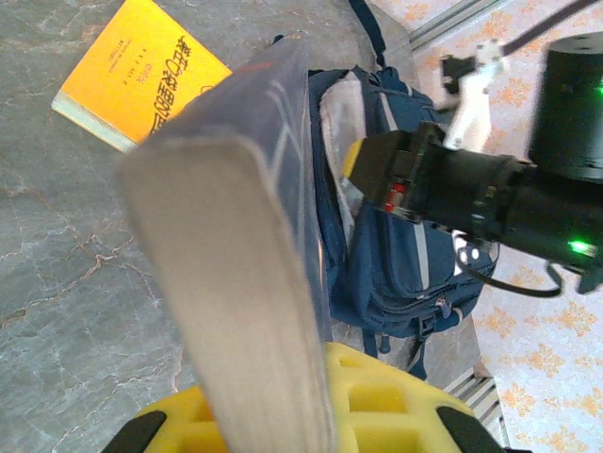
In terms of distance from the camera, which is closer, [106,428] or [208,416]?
[208,416]

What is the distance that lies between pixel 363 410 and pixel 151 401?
251 millimetres

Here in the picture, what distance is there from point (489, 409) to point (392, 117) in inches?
22.90

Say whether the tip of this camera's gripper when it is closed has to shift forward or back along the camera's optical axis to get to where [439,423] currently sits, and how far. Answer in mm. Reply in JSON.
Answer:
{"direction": "back", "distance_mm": 36}

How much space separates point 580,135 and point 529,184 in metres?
0.04

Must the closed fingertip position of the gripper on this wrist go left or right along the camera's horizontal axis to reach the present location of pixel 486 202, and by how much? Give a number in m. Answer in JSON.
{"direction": "right", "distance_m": 0.118}

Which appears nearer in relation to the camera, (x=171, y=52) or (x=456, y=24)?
(x=171, y=52)

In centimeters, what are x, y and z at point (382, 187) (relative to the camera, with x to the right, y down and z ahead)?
(6.2, -2.9, 26.8)

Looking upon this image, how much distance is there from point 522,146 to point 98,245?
0.72 metres

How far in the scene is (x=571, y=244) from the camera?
202 mm

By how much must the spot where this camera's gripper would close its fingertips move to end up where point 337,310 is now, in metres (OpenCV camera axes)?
(0.041, 0.052, 0.290)

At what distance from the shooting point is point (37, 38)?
269 mm

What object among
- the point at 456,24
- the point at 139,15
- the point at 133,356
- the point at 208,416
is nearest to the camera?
the point at 208,416

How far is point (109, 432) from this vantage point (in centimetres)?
24.8

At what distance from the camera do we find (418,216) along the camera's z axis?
10.43 inches

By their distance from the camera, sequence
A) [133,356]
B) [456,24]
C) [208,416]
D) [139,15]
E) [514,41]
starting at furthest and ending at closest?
[456,24] → [514,41] → [139,15] → [133,356] → [208,416]

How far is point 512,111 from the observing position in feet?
2.29

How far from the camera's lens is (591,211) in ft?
0.64

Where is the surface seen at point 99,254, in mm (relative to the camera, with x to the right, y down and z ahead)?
(-143, 19, 267)

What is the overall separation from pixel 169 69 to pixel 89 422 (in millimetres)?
281

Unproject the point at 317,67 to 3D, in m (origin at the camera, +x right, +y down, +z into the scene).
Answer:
(0.028, -0.222, 0.512)

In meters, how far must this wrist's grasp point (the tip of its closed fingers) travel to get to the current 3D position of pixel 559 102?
0.18

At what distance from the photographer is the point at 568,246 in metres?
0.20

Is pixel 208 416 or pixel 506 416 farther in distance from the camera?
pixel 506 416

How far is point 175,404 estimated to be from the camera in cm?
6.6

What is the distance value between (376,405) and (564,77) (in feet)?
0.61

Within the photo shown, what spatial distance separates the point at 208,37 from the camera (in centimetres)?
38.8
